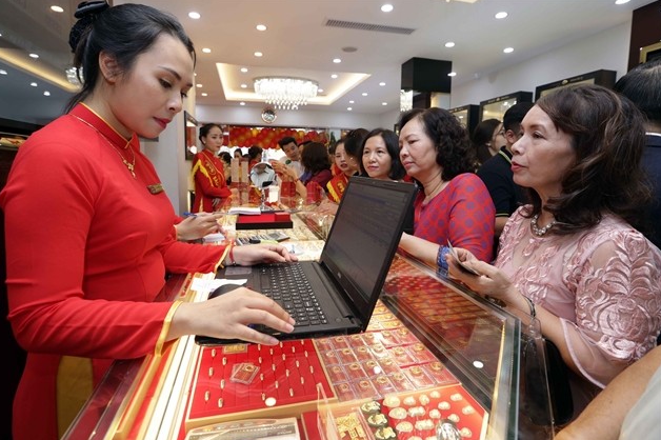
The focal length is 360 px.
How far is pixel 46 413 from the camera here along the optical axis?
76cm

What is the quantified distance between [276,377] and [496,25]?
5496 mm

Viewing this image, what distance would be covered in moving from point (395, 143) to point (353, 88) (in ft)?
23.1

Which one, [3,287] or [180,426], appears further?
[3,287]

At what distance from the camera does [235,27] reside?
486 cm

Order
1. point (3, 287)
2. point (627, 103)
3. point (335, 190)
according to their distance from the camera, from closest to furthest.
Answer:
point (627, 103) → point (3, 287) → point (335, 190)

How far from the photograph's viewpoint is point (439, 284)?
3.16 ft

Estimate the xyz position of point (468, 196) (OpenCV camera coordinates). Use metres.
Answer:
(0.61, -0.10, 1.59)

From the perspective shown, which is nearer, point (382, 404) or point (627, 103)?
point (382, 404)

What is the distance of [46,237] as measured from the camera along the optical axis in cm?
60

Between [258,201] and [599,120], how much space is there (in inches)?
119

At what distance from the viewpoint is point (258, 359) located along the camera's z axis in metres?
0.71

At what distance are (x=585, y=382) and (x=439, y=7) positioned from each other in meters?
4.41

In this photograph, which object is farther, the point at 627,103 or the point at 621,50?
the point at 621,50

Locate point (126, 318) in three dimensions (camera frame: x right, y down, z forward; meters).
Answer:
(-0.34, 0.16, 0.60)

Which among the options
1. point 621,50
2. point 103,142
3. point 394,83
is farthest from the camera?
point 394,83

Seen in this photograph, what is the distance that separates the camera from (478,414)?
564mm

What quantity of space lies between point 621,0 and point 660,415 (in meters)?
5.37

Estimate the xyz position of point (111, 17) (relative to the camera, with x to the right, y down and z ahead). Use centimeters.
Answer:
(-52, -48, 85)

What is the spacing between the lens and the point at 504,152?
7.90ft

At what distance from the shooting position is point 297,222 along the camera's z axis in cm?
240

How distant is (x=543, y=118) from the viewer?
3.66ft

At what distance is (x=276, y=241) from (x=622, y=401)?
4.53ft
